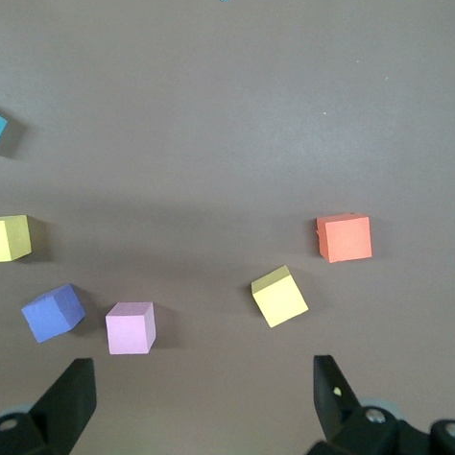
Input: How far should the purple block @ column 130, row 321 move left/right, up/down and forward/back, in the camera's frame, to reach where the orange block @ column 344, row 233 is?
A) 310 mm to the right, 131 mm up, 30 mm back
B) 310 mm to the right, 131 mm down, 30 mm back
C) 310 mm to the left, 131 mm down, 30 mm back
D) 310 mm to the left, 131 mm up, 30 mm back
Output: A
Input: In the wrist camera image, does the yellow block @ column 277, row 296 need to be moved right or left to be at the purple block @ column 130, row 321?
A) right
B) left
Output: B
